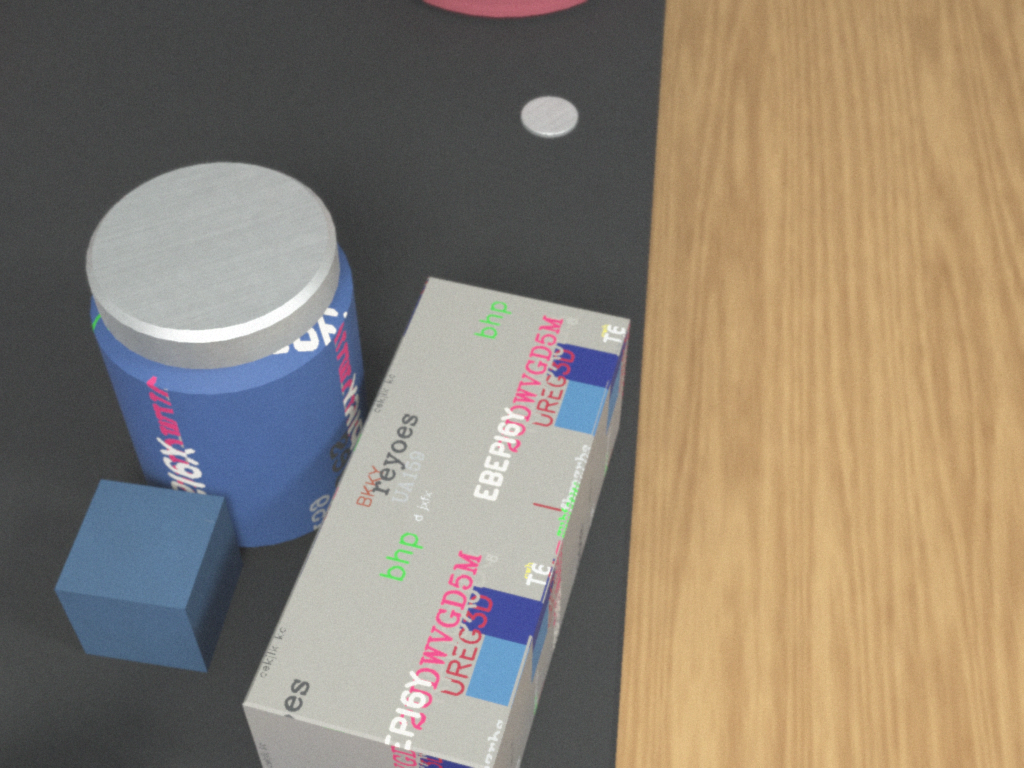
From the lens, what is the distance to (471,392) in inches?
16.05

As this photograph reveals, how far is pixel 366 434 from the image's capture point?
398 mm

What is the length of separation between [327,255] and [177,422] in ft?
0.20

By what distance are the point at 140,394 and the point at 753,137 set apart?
1.33 metres

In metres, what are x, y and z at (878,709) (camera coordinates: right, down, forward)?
(0.306, 0.272, 1.182)

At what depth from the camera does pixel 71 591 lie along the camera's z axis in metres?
0.39

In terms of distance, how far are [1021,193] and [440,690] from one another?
4.528ft

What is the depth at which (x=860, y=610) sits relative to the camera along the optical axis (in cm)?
124.1

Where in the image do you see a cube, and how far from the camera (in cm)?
[151,575], 39.1 cm

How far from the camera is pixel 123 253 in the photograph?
14.91 inches

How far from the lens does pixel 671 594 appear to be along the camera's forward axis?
4.101 ft

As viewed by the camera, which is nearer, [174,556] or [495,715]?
[495,715]

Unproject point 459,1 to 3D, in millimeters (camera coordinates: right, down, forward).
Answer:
(-22, -162, 598)

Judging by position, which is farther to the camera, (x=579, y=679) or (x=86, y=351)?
(x=86, y=351)

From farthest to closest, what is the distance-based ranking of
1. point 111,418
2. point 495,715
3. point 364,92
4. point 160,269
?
1. point 364,92
2. point 111,418
3. point 160,269
4. point 495,715

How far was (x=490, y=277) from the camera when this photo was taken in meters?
0.51

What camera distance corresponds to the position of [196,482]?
1.341 feet

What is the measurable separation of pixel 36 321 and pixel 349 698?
221 millimetres
